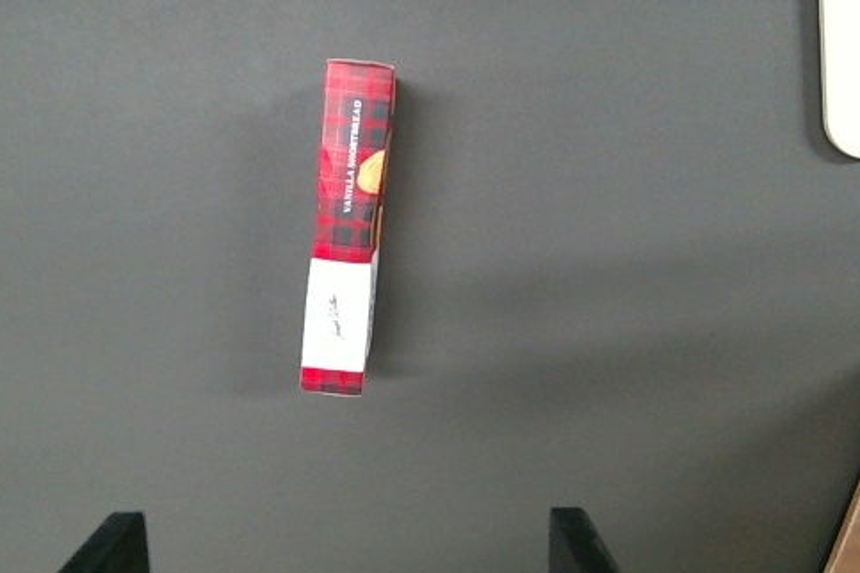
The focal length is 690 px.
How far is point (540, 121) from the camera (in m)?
0.509
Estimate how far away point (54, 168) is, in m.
0.521
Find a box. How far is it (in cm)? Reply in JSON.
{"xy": [348, 251], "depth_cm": 43.6}
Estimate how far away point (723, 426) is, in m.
0.558
